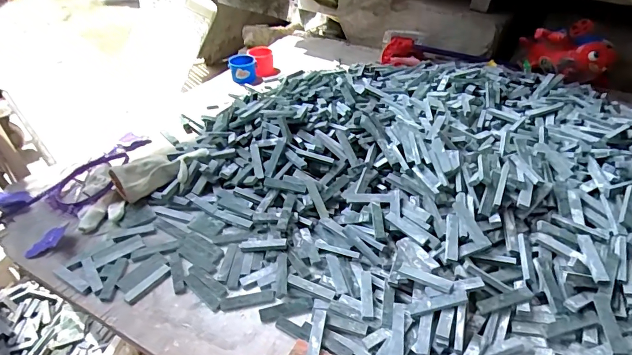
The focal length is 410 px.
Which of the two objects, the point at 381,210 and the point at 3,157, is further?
the point at 3,157

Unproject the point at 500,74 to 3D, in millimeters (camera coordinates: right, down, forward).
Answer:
(360, -200, 793)

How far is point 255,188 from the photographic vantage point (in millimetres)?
611

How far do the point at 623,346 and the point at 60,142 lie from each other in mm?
1291

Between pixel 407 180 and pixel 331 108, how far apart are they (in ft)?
0.648

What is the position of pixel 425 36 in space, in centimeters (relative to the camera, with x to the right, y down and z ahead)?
(26.2, -33.8, 97.5)

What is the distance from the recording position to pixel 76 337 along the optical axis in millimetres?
820

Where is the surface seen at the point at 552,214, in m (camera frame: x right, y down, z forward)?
(0.303, 0.048, 0.522)

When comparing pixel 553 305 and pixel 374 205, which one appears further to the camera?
pixel 374 205

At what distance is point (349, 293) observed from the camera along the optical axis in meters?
0.494

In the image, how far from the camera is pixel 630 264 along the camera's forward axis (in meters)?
0.468

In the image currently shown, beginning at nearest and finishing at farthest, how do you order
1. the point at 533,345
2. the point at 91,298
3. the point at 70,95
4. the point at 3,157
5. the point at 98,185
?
the point at 533,345 < the point at 91,298 < the point at 98,185 < the point at 3,157 < the point at 70,95

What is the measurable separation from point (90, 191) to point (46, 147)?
61.8 centimetres

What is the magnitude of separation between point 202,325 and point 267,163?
25.0 cm

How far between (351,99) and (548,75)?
1.306 feet

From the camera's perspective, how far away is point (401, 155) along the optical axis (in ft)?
1.886

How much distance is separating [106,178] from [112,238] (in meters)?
0.099

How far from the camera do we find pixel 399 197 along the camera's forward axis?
566mm

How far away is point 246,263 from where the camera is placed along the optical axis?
533 mm

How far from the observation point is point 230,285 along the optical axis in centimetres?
51.0

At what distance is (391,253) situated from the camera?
52.9cm

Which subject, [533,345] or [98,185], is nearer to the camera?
[533,345]

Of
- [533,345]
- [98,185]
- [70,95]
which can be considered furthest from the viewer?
[70,95]
